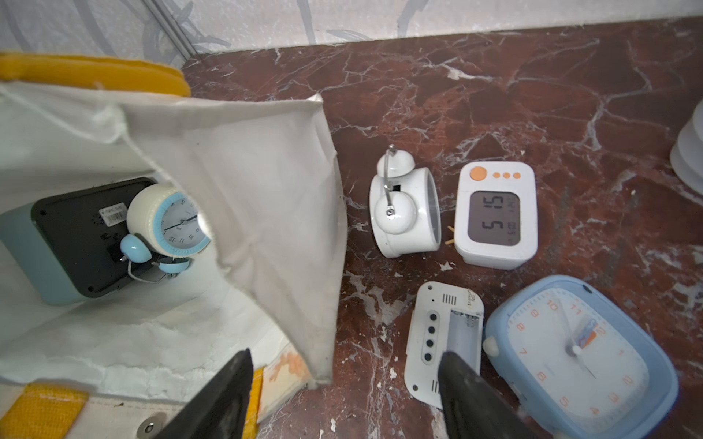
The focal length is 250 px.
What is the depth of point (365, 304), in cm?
26.1
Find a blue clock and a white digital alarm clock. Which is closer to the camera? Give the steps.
Blue clock: at (589, 374), depth ≈ 17.1 cm
White digital alarm clock: at (496, 194), depth ≈ 24.2 cm
Compare the depths: 17.1 < 24.2
Answer: blue clock
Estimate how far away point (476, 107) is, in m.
0.34
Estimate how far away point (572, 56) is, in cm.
34.1
